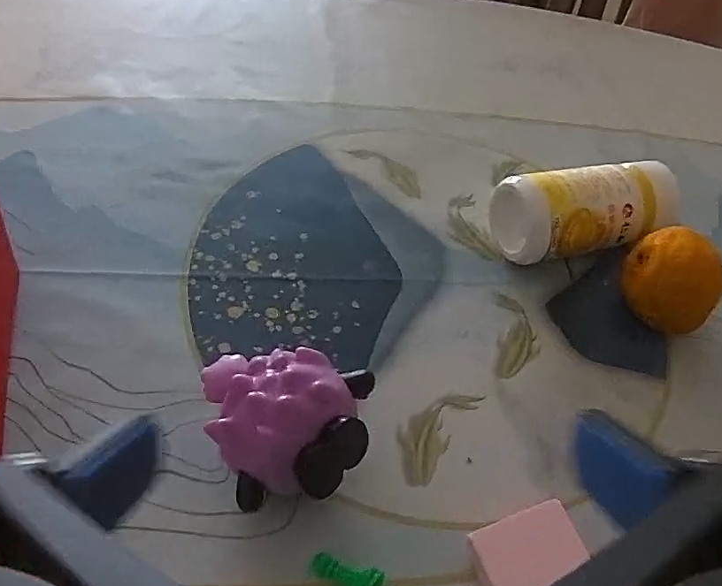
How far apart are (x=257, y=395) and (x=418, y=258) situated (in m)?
0.138

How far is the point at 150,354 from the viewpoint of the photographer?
0.270m

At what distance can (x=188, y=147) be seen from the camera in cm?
35.8

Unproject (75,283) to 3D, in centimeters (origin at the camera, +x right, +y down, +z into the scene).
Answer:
(-13.2, -0.3, 28.7)

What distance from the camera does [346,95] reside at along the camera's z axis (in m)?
0.410

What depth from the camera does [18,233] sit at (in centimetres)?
30.0

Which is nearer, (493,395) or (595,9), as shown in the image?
(493,395)

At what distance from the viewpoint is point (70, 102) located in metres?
0.371

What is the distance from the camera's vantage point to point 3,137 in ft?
1.125

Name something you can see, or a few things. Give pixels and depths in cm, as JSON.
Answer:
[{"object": "desk", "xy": [109, 68], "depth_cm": 39.7}, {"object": "yellow-and-white bottle", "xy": [587, 209], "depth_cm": 31.1}, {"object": "orange fruit", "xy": [672, 277], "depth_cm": 29.0}]

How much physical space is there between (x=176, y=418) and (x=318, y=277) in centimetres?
9.8

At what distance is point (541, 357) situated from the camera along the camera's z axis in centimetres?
29.9

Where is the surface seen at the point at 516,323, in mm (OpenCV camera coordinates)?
(74, 15, 311)

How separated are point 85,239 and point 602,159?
1.044 ft

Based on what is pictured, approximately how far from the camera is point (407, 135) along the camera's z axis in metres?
0.392

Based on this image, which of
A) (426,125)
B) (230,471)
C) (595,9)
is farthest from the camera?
(595,9)

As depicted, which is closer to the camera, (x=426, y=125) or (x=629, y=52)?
(x=426, y=125)

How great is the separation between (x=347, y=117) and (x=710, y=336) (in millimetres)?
248
